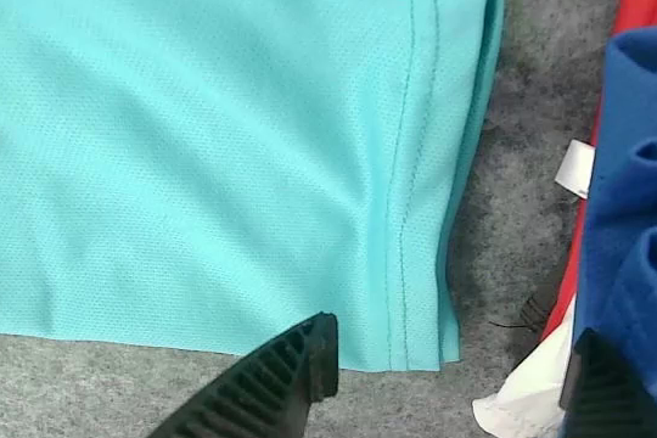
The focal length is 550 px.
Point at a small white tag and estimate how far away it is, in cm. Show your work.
Position in the image: (574, 174)
Edges: (569, 190), (589, 145)
Apparent span = √((589 − 569)² + (190 − 145)²) = 49 px
Real span ≈ 1.5 cm
Distance = focal length × real span ÷ apparent span = 550 × 1.5 ÷ 49 = 16.8 cm
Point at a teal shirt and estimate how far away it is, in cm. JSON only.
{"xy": [228, 138], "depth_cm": 17.9}
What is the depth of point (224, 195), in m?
0.188
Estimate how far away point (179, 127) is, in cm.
17.7
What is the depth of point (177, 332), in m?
0.208
